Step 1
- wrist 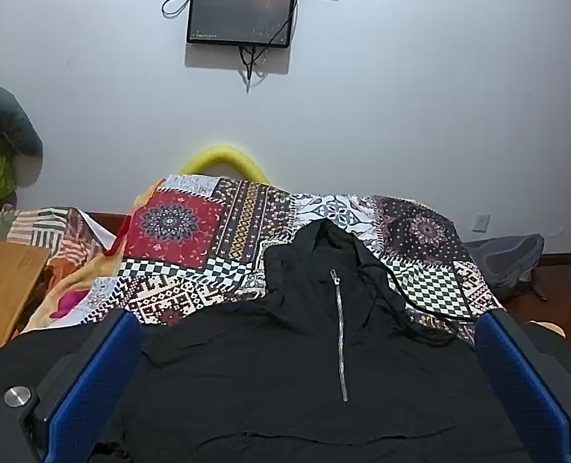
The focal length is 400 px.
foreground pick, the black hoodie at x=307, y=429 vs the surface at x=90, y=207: the black hoodie at x=307, y=429
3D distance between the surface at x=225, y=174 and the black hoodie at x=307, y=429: 4.4 feet
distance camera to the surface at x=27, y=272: 2.5 feet
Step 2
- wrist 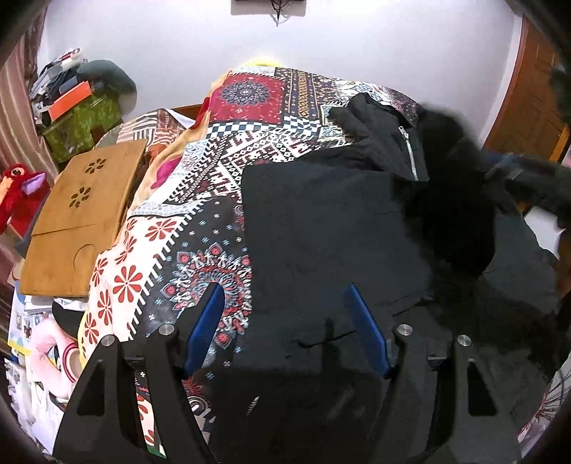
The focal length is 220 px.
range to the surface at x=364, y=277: 0.7 feet
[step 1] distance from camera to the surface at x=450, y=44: 4.8 feet
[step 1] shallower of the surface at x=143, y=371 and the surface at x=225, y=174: the surface at x=143, y=371
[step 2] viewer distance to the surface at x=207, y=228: 0.8 feet
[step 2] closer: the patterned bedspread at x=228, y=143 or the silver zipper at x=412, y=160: the silver zipper
